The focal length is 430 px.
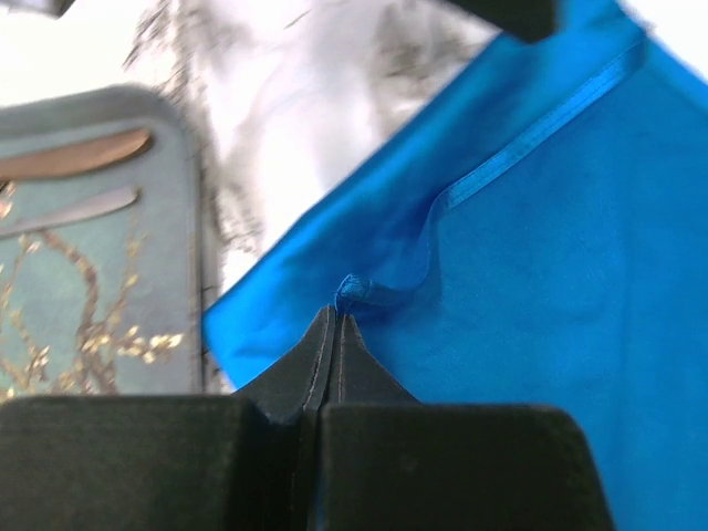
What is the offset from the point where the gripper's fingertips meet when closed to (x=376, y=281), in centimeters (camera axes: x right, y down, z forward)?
(1.5, -1.4, 4.3)

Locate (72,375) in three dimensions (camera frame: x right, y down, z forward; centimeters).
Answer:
(-14.5, 5.3, 21.9)

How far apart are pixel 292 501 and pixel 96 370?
19.7 cm

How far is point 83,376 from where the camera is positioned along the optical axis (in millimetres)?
217

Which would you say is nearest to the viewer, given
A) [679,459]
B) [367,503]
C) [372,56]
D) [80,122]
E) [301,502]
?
[367,503]

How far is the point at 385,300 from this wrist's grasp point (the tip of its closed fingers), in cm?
4.5

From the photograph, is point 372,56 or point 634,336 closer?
point 634,336

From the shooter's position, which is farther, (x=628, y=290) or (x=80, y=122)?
(x=80, y=122)

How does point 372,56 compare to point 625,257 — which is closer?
point 625,257

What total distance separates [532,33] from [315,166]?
111mm

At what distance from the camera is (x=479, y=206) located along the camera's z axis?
18.9 cm

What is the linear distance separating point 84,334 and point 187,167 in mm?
101

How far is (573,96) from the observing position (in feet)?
0.61

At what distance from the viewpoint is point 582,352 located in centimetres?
17.5

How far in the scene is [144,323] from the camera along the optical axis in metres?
0.22

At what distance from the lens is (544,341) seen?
17.8 cm

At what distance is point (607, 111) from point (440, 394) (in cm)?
13.9

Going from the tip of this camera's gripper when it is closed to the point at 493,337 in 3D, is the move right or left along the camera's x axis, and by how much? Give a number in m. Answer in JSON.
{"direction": "right", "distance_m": 0.064}

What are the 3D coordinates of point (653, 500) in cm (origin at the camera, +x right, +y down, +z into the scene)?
(11.4, 8.9, 16.5)

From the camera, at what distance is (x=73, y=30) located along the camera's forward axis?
0.26 meters

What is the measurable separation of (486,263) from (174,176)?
16.2 cm

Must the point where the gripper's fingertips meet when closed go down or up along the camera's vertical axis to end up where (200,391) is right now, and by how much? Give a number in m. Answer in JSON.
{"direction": "down", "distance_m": 0.039}

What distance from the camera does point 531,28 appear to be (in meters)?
0.13

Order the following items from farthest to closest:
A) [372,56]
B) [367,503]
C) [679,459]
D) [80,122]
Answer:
[80,122] → [372,56] → [679,459] → [367,503]

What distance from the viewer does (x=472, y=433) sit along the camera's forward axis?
32 millimetres

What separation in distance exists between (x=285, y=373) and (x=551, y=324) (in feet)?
0.42

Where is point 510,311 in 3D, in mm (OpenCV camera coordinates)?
(64, 17, 181)
